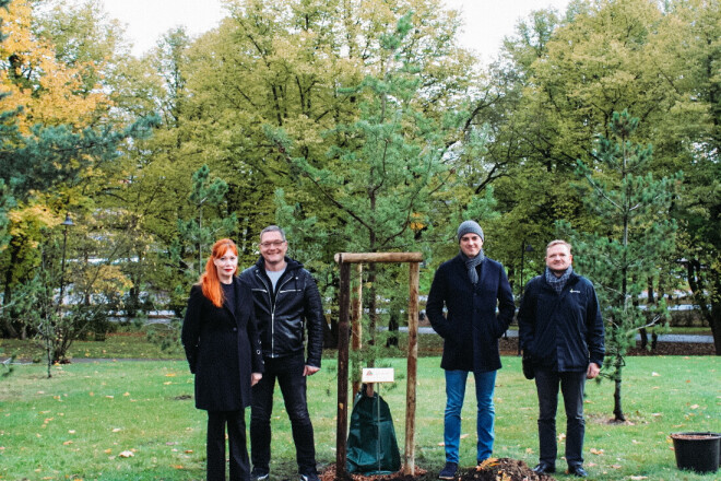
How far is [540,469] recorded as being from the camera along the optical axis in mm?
5801

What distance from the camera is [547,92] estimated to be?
24359 mm

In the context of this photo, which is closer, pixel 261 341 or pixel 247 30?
pixel 261 341

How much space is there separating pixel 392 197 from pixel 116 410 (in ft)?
18.1

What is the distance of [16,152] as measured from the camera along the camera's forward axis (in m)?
8.67

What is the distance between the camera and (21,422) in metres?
8.59

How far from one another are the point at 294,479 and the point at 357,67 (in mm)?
15613

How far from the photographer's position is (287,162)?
8.94 metres

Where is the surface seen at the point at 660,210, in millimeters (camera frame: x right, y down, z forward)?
(4041, -405, 9008)

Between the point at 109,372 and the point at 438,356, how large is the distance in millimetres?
10896

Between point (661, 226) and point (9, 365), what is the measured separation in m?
8.99

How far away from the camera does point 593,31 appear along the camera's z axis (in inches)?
936

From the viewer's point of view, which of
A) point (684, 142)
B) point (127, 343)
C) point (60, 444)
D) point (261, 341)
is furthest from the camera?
point (127, 343)

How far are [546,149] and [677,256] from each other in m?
6.68

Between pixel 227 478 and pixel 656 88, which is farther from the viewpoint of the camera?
pixel 656 88

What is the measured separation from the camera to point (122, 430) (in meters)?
7.95

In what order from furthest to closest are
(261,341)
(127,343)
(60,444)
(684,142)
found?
(127,343) > (684,142) > (60,444) > (261,341)

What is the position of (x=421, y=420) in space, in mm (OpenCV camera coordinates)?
(791, 2344, 8719)

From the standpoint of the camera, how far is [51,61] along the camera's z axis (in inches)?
747

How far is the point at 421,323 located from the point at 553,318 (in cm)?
3888

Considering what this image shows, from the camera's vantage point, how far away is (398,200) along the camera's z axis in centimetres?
686

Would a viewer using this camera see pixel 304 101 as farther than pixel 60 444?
Yes

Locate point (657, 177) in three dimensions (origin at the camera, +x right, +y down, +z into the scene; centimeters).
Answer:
(960, -203, 2164)
